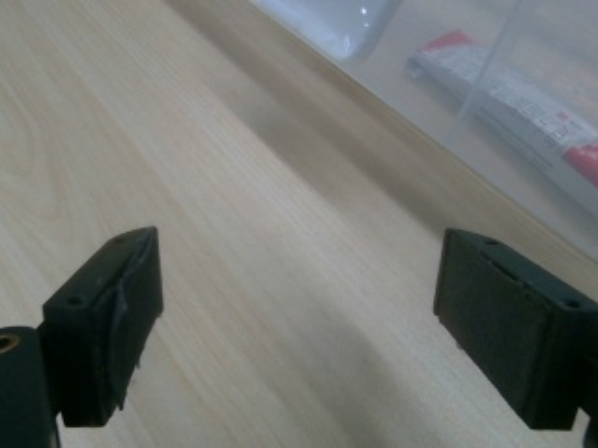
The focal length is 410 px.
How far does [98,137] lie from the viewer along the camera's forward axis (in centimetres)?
18.7

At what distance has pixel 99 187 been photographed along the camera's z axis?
0.572 feet

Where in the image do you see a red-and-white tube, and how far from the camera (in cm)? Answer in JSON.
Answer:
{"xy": [541, 116], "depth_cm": 16.8}

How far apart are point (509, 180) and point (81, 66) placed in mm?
217

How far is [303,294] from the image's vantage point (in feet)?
0.499

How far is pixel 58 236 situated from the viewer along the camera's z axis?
0.163m

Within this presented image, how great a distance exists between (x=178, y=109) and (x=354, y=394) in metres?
0.148

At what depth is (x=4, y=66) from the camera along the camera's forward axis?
0.209 metres

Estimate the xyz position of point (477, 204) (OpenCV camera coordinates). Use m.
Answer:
(0.071, -0.008, 0.170)

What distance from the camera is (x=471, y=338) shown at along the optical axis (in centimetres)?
9.1

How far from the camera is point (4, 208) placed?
6.66 inches

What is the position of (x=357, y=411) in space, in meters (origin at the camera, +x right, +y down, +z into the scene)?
(0.019, 0.061, 0.134)

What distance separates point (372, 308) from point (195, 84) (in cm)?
13.8

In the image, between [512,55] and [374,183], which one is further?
[512,55]

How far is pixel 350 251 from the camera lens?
0.160 metres

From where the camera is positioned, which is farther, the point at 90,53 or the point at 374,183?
the point at 90,53

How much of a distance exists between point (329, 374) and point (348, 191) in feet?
0.242

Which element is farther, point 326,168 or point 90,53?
point 90,53
